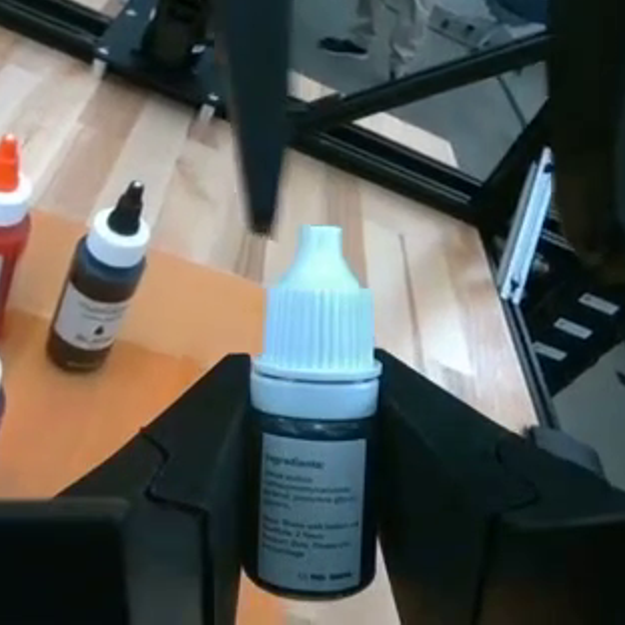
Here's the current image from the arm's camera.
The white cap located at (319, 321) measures 15 mm across.
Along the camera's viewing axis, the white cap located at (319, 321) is 87 mm out.
